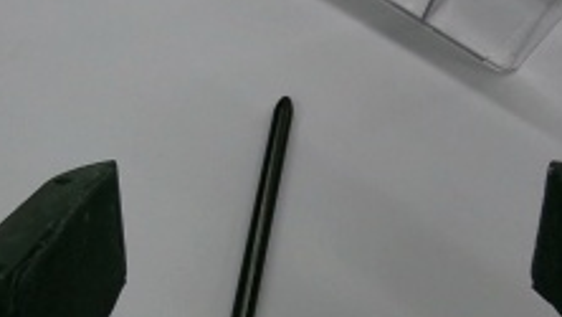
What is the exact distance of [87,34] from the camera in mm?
218

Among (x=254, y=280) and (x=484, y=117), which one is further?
(x=484, y=117)

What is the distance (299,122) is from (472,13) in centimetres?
7.8

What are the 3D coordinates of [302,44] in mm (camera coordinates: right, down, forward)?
(9, -46, 223)

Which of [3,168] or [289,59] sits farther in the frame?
[289,59]

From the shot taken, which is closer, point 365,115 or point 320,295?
point 320,295

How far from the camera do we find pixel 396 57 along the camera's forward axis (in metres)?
0.22

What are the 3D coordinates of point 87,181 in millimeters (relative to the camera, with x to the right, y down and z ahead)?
(-31, 4, 88)

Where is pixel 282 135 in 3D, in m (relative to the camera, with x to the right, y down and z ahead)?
(0.000, -0.008, 0.202)

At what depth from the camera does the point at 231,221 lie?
0.19m

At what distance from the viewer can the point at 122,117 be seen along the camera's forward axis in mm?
204

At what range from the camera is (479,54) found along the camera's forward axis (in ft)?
0.73

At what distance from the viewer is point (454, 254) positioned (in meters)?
0.19

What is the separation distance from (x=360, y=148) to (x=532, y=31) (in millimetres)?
75

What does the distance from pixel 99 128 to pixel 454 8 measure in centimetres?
14.2

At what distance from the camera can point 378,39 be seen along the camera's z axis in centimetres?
22.6

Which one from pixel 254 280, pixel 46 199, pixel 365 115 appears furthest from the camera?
pixel 365 115

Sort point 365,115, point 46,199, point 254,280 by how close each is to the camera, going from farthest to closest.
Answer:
point 365,115
point 254,280
point 46,199

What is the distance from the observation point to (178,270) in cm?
18.4

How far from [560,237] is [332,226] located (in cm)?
10.6

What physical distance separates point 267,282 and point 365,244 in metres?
0.04

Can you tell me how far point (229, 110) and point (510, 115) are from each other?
0.11m

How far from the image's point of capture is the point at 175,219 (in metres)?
0.19
